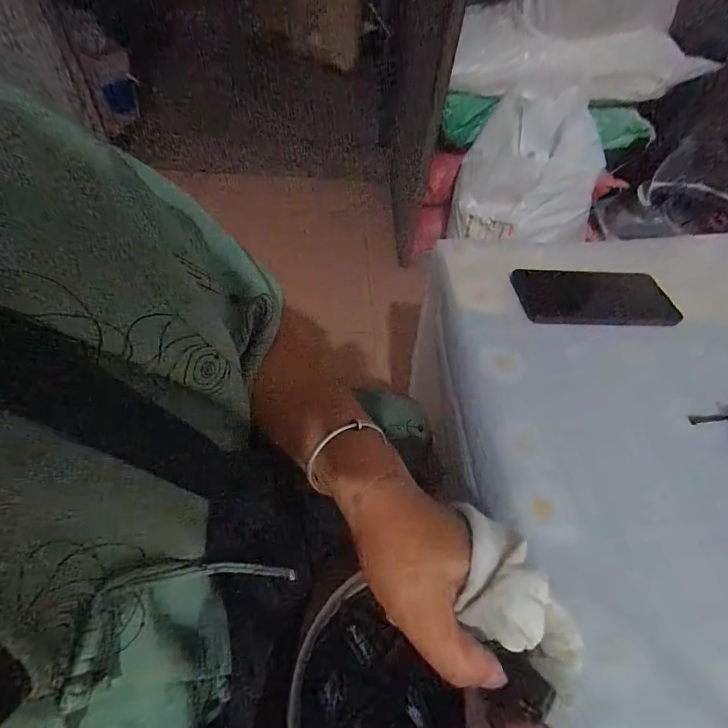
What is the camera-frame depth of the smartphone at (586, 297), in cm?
43.9
